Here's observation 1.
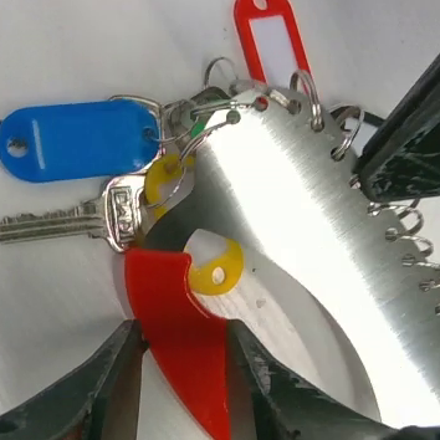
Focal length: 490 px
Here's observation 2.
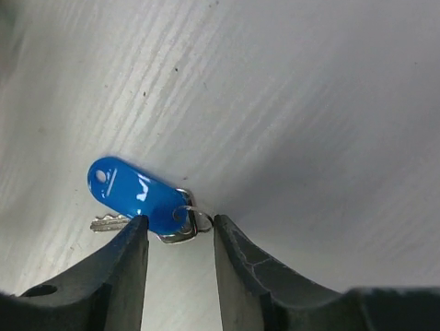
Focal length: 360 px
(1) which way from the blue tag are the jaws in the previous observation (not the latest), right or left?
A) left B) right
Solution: B)
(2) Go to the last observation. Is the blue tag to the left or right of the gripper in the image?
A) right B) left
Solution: B)
